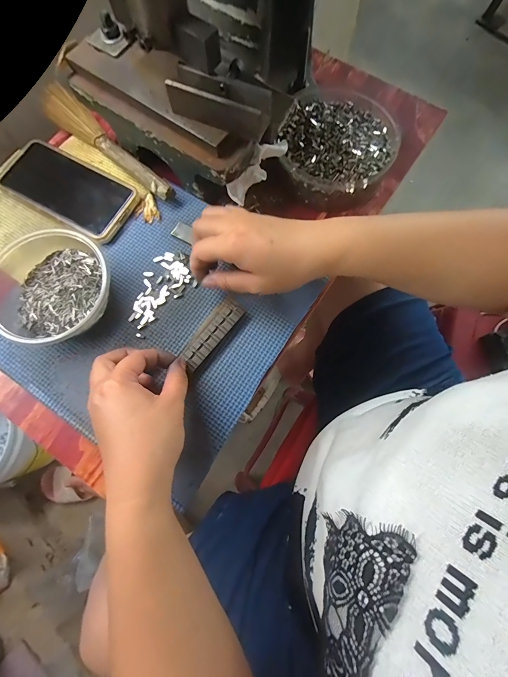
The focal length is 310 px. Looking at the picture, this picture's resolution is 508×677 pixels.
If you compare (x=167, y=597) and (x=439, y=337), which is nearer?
(x=167, y=597)

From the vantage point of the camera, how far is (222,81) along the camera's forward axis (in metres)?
0.274

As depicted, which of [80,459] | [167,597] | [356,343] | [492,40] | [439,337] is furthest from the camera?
[492,40]

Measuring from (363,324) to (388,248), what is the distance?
9.89 inches

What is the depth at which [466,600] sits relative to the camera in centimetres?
14.7

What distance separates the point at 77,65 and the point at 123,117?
7.5 centimetres

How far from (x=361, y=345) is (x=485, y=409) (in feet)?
1.147

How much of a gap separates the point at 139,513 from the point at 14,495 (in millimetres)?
949

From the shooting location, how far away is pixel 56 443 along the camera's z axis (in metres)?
0.308

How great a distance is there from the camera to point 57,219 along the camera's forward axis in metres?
0.351

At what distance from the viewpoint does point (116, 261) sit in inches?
13.64

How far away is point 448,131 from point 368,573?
5.551ft

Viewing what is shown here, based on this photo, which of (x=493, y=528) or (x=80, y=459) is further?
(x=80, y=459)

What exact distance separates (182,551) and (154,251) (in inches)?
11.34

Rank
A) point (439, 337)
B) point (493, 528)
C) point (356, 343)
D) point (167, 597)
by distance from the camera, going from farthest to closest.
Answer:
point (356, 343), point (439, 337), point (167, 597), point (493, 528)

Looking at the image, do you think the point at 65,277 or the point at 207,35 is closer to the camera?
the point at 207,35

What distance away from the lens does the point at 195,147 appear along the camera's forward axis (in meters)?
0.305

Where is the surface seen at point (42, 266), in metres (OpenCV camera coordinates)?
(-0.220, -0.075, 0.325)

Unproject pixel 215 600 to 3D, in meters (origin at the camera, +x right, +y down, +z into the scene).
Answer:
(-0.031, 0.211, 0.252)

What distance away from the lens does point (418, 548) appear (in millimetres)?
168

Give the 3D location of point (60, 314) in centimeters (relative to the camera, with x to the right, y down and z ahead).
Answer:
(-19.1, -2.4, 30.9)

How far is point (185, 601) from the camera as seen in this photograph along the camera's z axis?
0.224 meters
